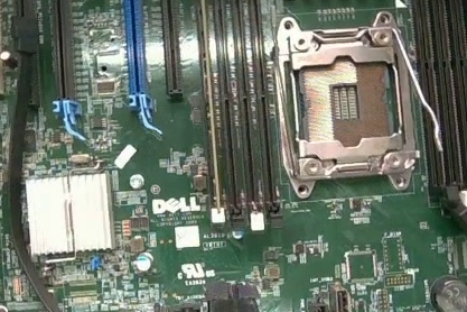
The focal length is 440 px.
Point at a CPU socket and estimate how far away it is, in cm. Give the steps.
Position in the image: (345, 102)
Endpoints: (340, 30), (351, 176)
Size in pixels = √((351 − 340)² + (176 − 30)²) = 146 px
True size ≈ 8.3 cm
Distance = focal length × true size ÷ size in pixels = 440 × 8.3 ÷ 146 = 25.0 cm
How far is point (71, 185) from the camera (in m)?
0.238
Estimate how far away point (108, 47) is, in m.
0.252
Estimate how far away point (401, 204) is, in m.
0.250
